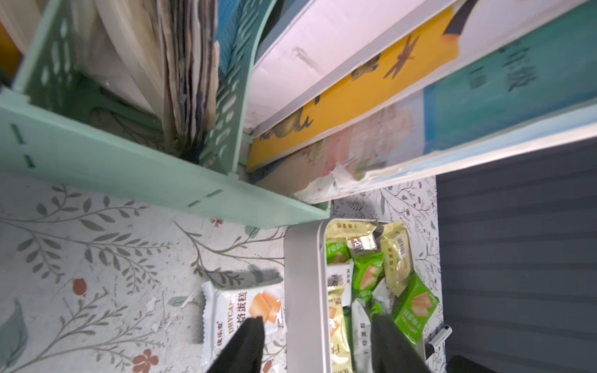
Nearer to camera: pixel x=239, y=182, or pixel x=491, y=110? Answer: pixel x=491, y=110
From where this photo was taken, how far away is pixel x=80, y=10 (inches)? No need to be exact. Write numbers in words. Answer: five inches
Measured from the camera, is pixel x=162, y=204 farther than pixel x=236, y=105? Answer: yes
distance from pixel x=239, y=182 to pixel x=488, y=221 (inches)? No need to be exact. Write numbers in words. Answer: twenty-six inches
Of pixel x=315, y=299 and pixel x=488, y=221, which is a longer way from the camera? Answer: pixel x=488, y=221
